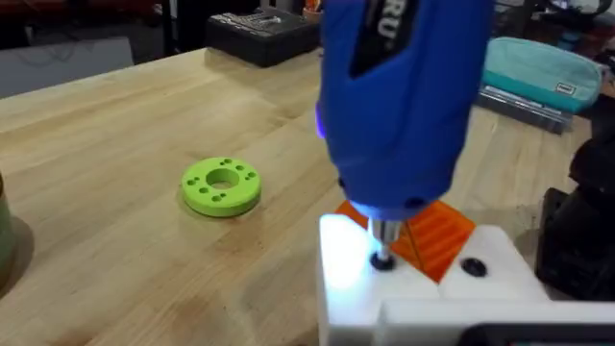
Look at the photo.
Determine whether the spot at pixel (492,140) is located at a distance greater than 200cm from the camera.

no

How far does the camera sit from the spot at pixel (264,85), in centimetres? Answer in a sentence.

The z-distance from the camera to the spot at pixel (264,85) is 66.2cm.

In terms of depth, which comes first from the camera: the spot at pixel (33,20) or the spot at pixel (69,86)? Answer in a sentence.

Weighing the spot at pixel (33,20) against the spot at pixel (69,86) for camera distance, the nearer is the spot at pixel (69,86).

What is the depth value of the spot at pixel (538,65), in centimetres? Answer in a sentence.

The spot at pixel (538,65) has a depth from the camera of 70.0cm.

